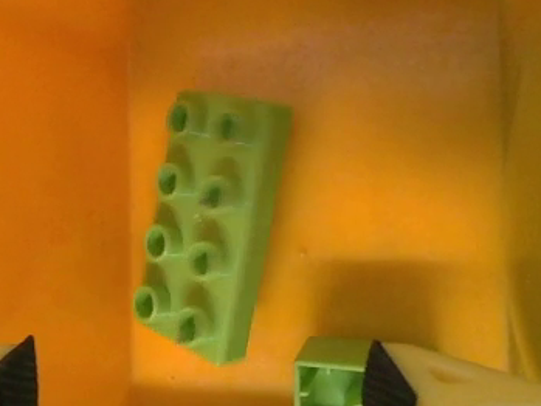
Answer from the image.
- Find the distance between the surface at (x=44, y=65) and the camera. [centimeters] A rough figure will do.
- 13 centimetres from the camera.
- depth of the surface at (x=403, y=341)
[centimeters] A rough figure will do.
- About 16 centimetres.
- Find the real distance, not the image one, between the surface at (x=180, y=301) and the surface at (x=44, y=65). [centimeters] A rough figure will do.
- About 7 centimetres apart.
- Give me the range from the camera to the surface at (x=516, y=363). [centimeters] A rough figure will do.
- 15 centimetres from the camera.
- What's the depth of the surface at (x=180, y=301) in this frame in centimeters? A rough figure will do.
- Depth: 16 centimetres.
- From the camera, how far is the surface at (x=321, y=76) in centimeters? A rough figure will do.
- Roughly 16 centimetres.
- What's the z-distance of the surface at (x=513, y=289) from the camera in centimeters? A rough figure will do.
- 15 centimetres, roughly.
